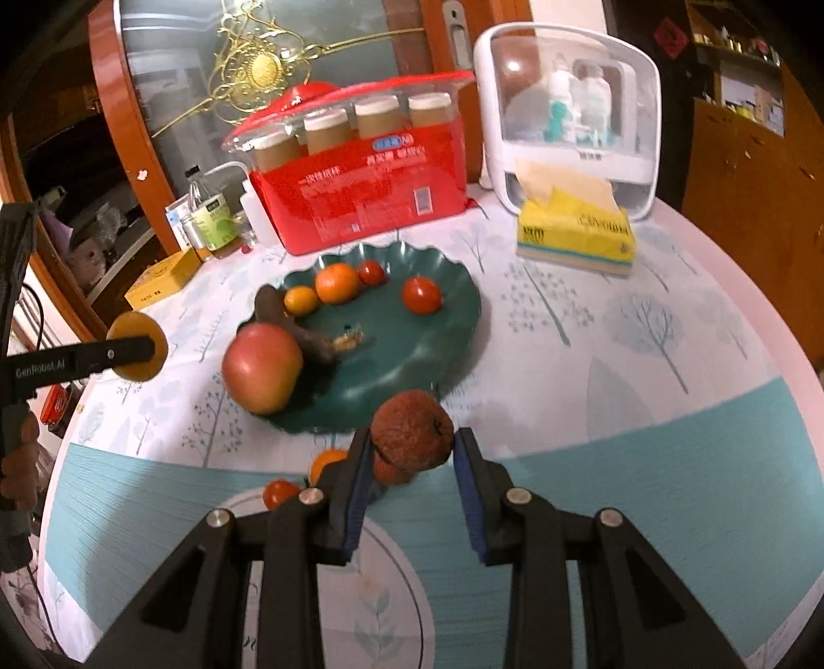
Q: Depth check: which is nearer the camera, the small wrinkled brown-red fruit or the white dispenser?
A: small wrinkled brown-red fruit
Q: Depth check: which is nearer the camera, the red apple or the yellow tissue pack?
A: red apple
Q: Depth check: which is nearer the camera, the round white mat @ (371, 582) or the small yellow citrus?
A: round white mat
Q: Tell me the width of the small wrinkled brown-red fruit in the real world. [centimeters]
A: 2.9
